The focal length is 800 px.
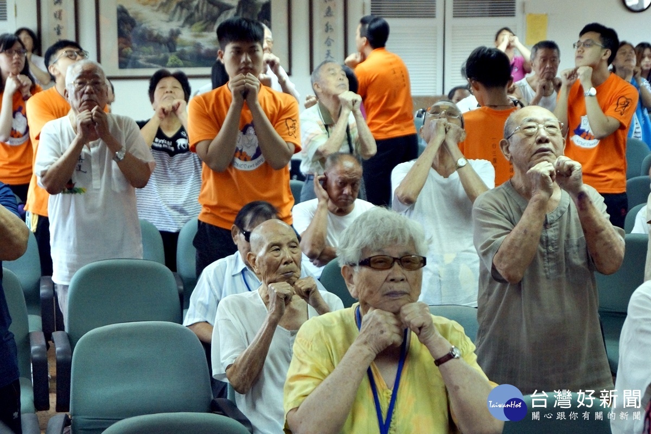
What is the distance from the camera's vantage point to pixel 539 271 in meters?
2.12

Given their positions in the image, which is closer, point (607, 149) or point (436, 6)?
point (607, 149)

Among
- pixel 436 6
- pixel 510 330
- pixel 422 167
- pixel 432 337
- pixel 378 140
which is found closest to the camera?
pixel 432 337

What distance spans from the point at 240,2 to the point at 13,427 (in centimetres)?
625

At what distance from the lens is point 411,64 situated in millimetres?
8141

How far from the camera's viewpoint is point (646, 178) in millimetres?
4887

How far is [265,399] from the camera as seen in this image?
2.30m

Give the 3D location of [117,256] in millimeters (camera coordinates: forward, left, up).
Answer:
(3277, 846, -160)

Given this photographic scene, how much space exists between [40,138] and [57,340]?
840 mm

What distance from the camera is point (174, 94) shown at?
4195mm

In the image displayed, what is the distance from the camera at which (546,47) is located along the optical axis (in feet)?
14.4

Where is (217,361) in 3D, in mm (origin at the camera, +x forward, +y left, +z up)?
(2371, 319, -425)

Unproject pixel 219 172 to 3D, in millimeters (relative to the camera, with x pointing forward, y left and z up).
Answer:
(3045, 400, 170)

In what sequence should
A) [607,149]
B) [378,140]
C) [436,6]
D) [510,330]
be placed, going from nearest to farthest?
[510,330]
[607,149]
[378,140]
[436,6]

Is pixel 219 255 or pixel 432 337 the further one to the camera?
pixel 219 255

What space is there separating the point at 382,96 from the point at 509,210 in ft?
9.12

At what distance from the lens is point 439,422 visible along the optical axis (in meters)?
1.66

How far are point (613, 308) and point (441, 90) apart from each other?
5098 mm

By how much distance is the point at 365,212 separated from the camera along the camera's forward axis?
1.79 meters

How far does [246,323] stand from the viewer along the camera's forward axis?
7.81 feet

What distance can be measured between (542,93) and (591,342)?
2.53m

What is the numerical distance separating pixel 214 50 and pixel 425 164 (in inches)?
212

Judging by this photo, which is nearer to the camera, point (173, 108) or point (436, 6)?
point (173, 108)
